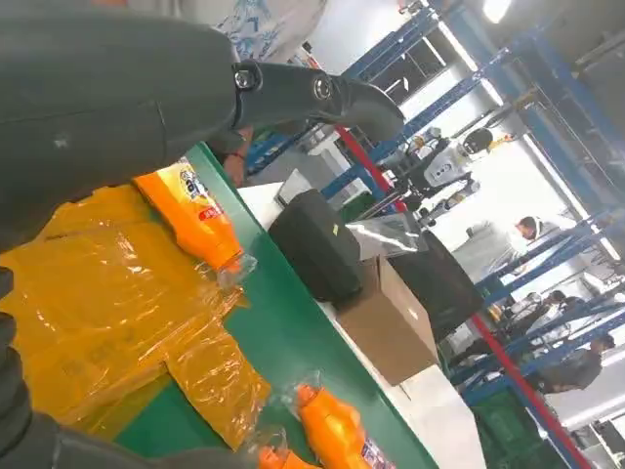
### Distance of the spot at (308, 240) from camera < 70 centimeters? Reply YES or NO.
NO

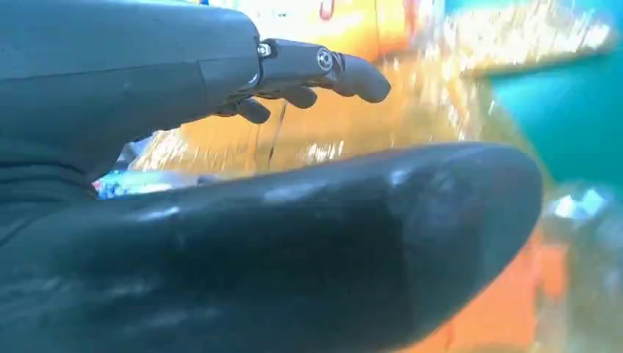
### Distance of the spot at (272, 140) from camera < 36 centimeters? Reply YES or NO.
YES

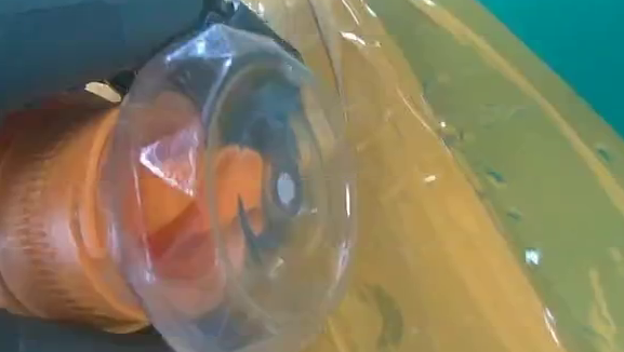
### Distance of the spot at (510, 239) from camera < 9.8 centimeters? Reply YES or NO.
NO

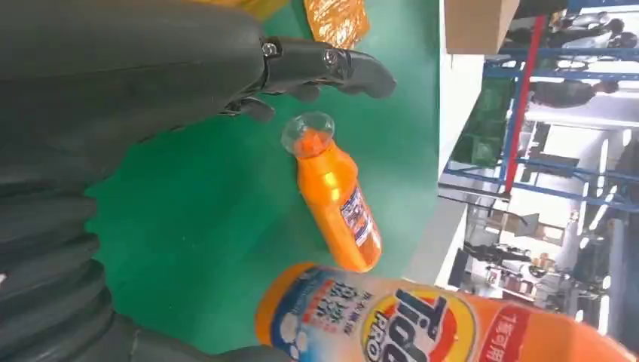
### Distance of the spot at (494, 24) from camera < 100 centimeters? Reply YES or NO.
YES

